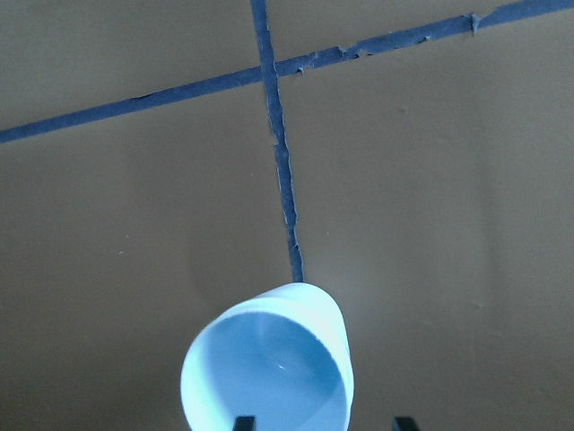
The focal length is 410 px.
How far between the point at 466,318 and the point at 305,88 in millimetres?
175

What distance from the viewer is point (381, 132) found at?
0.257 meters

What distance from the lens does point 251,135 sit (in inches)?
10.96

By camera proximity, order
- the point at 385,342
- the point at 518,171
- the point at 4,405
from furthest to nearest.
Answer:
1. the point at 4,405
2. the point at 385,342
3. the point at 518,171

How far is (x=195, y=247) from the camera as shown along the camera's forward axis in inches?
11.67

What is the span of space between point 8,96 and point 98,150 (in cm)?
9.3

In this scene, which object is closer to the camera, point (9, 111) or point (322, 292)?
point (322, 292)

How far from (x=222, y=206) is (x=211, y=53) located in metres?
0.104

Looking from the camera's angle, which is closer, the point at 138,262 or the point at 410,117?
the point at 410,117

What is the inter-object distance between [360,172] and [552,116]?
4.37 inches

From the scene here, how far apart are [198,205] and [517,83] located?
0.213 meters

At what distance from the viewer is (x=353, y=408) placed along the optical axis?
27.6 cm

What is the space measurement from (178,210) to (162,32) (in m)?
0.124

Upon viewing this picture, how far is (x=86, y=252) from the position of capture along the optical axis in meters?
0.321

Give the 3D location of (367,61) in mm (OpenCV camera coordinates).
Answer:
(49, -94, 256)

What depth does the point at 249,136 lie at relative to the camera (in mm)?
279

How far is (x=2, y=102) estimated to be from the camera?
0.329m

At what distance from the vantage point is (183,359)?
0.307 metres

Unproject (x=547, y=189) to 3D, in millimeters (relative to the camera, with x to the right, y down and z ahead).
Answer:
(148, -14, 236)

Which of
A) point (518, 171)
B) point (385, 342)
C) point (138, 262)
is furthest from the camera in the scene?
point (138, 262)

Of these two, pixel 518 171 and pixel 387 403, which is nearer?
pixel 518 171

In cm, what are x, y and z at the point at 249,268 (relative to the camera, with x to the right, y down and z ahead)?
(-2.7, 3.7, 28.7)

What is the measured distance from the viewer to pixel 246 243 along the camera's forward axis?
0.286 m
